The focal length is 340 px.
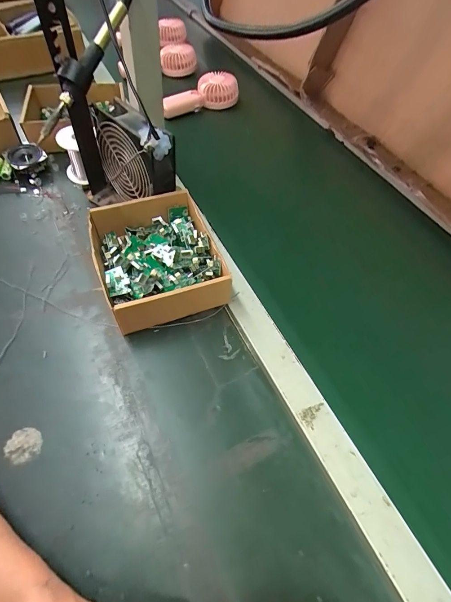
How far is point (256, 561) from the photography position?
0.930ft

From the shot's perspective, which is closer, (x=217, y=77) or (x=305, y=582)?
(x=305, y=582)

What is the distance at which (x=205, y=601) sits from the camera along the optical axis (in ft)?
0.878

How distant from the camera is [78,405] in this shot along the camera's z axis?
347 millimetres

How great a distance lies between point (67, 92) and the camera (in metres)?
0.372

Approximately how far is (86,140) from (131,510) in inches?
17.87

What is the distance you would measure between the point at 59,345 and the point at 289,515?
0.956 feet

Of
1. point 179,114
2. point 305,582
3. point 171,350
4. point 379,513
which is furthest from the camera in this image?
point 179,114

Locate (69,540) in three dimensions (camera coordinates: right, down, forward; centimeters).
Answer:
(-12.8, 19.5, 27.9)

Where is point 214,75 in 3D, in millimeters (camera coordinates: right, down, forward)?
(-24, -478, 714)

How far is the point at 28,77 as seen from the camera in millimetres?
730

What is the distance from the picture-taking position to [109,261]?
41.6cm

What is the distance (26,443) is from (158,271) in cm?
21.7

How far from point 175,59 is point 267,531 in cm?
89.7

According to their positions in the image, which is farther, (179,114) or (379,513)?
(179,114)

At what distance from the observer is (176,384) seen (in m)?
0.367

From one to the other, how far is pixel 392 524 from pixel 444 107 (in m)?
0.634

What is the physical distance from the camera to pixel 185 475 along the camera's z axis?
0.318 meters

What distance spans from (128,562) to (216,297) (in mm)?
256

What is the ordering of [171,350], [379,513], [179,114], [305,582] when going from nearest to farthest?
1. [305,582]
2. [379,513]
3. [171,350]
4. [179,114]

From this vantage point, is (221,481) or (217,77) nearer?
(221,481)

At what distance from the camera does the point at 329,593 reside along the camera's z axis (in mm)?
273

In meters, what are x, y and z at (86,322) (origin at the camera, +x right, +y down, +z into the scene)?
(-0.163, 0.026, 0.399)
